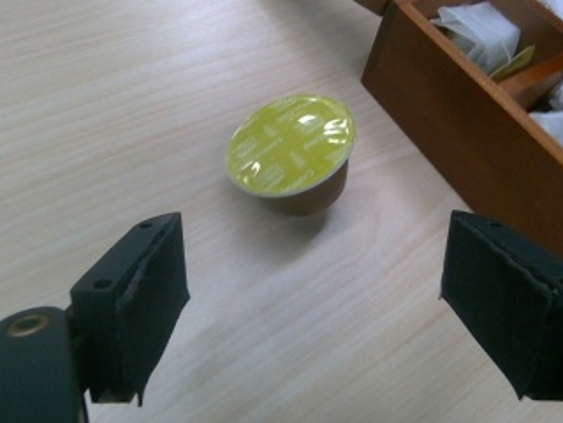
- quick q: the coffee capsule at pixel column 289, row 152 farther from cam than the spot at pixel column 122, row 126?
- no
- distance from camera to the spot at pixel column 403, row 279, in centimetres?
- 16.7 cm
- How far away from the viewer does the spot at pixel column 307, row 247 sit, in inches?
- 6.7 in
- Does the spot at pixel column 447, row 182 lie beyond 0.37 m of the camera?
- no
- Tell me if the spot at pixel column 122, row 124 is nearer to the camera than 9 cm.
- no
